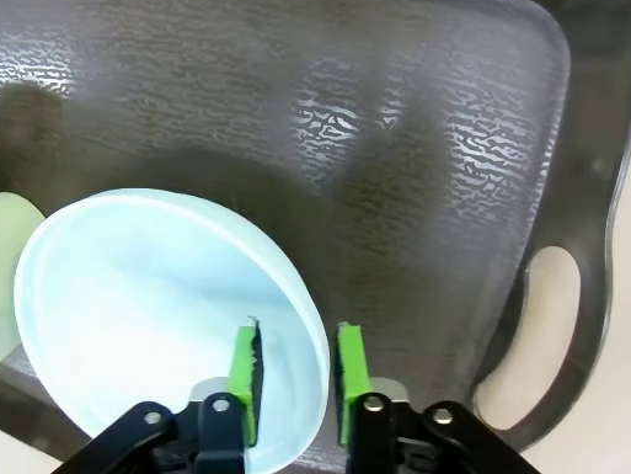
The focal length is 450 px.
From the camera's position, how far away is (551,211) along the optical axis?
144 millimetres

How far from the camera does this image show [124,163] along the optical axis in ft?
0.564

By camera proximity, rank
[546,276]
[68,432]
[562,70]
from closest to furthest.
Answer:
[562,70], [546,276], [68,432]

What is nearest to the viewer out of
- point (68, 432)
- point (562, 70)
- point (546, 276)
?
point (562, 70)

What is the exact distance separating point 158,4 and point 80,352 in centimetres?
13.9

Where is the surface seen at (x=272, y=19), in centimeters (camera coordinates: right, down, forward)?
(-1.3, -7.4, 13.9)

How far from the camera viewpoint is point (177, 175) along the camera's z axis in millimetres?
168

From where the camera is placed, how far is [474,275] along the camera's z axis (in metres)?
0.158

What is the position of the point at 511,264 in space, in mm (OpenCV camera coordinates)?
(72, 10, 153)

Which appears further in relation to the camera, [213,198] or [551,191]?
[213,198]

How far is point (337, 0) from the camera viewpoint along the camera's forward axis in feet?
0.437

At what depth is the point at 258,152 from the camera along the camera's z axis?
0.158m

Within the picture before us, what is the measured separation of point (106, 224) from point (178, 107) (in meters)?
0.052

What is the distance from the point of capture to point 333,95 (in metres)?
0.145

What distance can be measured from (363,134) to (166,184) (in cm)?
8.0

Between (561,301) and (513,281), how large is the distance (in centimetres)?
2.3

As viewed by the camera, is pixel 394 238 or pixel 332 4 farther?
pixel 394 238

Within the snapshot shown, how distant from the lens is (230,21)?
0.465 ft

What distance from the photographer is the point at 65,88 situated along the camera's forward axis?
0.164m

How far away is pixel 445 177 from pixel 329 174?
41mm

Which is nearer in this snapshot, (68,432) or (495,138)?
(495,138)

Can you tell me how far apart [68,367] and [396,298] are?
0.437ft

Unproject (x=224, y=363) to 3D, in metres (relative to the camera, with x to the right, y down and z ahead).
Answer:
(-0.035, 0.050, 0.169)
